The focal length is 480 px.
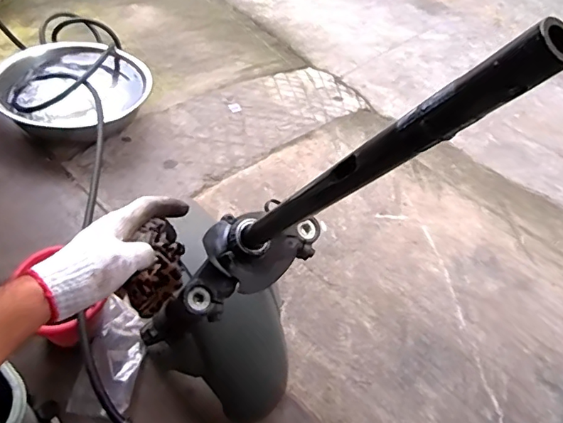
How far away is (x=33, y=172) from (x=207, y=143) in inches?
16.36

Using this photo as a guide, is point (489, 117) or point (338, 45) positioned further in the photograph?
point (338, 45)

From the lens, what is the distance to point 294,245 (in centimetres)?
57.1

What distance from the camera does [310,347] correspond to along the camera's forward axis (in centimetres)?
91.6

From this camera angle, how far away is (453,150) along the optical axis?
153.0cm

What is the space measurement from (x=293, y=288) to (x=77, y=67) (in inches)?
33.52

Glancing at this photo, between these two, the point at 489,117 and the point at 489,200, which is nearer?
the point at 489,200

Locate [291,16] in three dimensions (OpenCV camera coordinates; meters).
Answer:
(0.044, -0.829, 2.002)

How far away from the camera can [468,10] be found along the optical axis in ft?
7.55

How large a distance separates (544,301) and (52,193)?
1165mm

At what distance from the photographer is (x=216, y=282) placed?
524mm

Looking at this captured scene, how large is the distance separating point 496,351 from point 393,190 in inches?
18.24

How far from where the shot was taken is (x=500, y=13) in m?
2.20

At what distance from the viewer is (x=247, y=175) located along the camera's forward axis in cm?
118.9

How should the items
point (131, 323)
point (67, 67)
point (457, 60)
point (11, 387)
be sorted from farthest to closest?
1. point (457, 60)
2. point (67, 67)
3. point (131, 323)
4. point (11, 387)

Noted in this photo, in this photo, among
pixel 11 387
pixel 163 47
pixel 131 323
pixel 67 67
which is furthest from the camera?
pixel 163 47

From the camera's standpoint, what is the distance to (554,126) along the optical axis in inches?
67.92

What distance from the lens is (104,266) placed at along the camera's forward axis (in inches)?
16.06

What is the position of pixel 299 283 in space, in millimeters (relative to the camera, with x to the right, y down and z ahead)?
(37, 147, 987)

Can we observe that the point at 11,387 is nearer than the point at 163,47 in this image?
Yes

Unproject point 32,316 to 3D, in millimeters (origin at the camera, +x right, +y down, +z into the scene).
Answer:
(-203, 86, 388)

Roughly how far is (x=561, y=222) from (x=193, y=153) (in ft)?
3.61

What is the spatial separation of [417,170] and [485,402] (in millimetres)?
676
